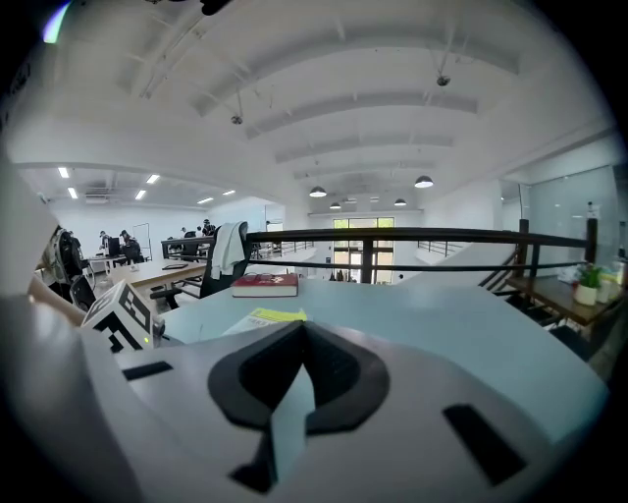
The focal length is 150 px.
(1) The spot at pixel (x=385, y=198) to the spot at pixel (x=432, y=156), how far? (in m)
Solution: 2.50 m
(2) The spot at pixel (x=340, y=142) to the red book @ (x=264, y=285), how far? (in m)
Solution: 4.68 m
